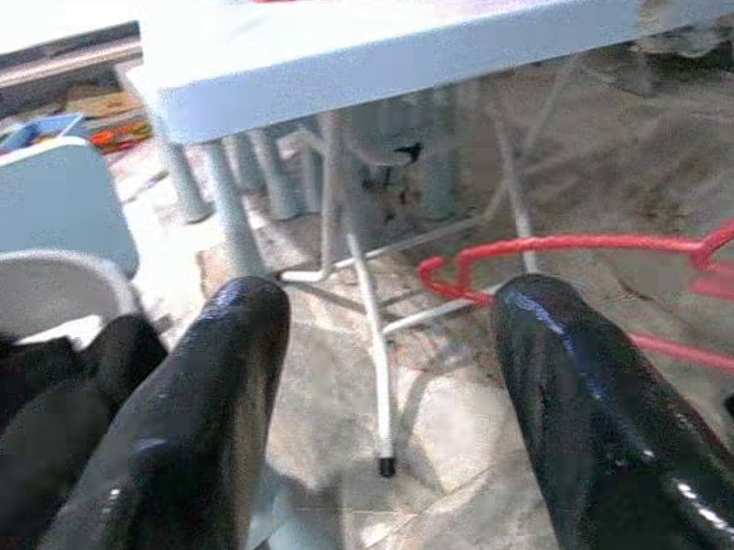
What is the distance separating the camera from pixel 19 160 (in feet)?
1.747

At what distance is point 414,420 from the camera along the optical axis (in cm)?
97.4

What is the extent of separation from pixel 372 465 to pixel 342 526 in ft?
0.370

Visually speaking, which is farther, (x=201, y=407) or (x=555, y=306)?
(x=555, y=306)

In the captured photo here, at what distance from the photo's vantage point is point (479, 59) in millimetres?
361

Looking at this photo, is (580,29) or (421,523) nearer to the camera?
(580,29)

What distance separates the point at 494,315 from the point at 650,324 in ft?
3.752

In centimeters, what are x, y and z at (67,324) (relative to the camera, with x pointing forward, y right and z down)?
(46.4, -27.1, 4.5)

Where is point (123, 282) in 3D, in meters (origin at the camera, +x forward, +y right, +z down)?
(0.430, -0.203, 0.007)

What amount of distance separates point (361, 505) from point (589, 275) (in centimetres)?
74.2

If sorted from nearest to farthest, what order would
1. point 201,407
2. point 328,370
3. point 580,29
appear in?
point 201,407 < point 580,29 < point 328,370

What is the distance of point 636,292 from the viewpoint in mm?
1163

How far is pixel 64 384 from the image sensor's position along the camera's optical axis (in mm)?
329

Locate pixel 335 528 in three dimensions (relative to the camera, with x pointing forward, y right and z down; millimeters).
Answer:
(848, -52, 414)

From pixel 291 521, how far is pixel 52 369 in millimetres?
391

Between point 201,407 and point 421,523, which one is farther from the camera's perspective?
point 421,523

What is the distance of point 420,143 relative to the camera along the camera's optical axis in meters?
0.924

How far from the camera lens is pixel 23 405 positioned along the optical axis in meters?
0.321

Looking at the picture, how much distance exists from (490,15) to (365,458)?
770mm

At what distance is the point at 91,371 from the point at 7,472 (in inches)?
3.50

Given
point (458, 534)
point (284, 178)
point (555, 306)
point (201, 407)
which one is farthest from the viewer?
point (284, 178)

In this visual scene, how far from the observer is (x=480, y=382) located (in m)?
1.023

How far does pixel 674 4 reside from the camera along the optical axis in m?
0.394
